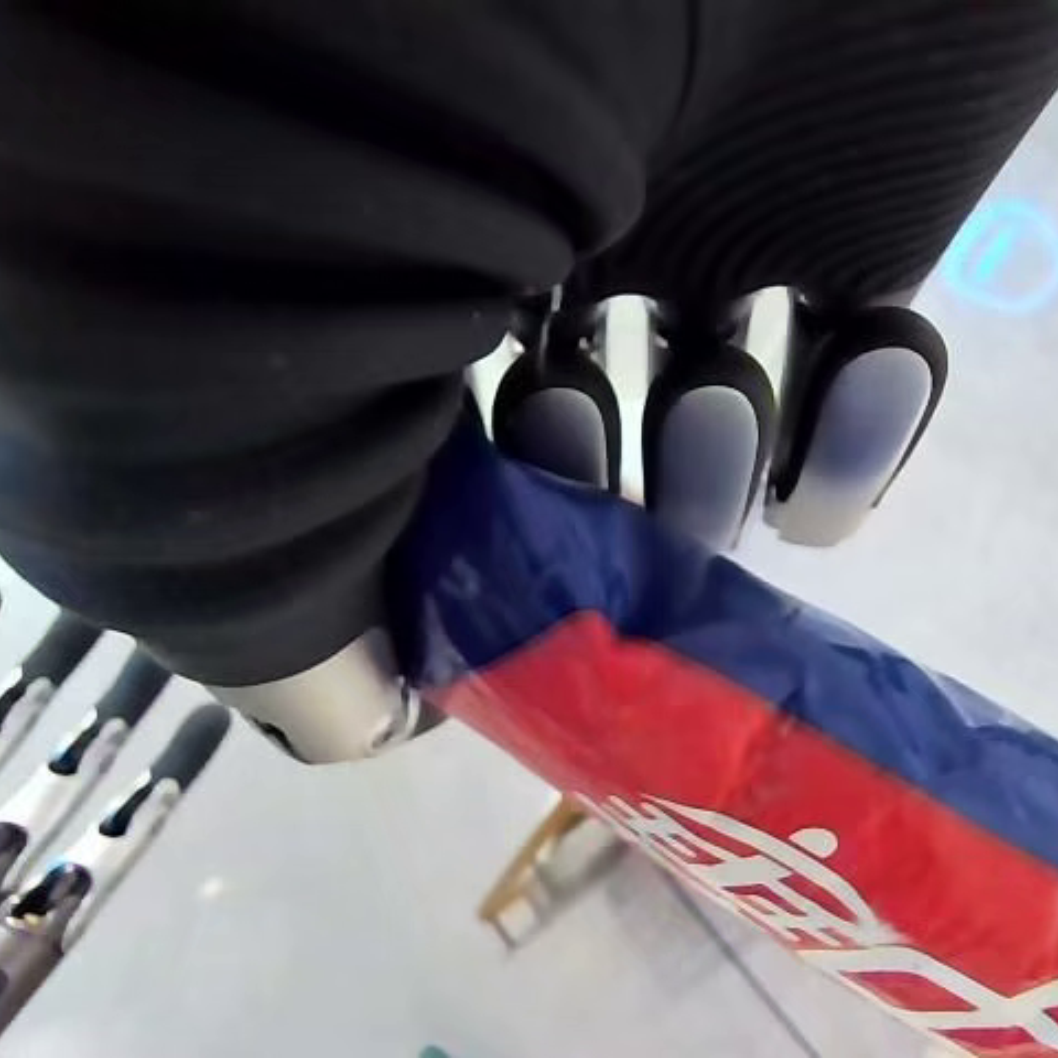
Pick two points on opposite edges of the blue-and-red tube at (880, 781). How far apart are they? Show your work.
Real span ~ 4.0 cm
Edges: (789, 949), (938, 677)
Span in pixels = sqrt((938 - 789)**2 + (949 - 677)**2) = 310 px
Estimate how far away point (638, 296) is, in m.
0.08
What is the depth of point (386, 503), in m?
0.07
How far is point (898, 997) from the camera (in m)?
0.09
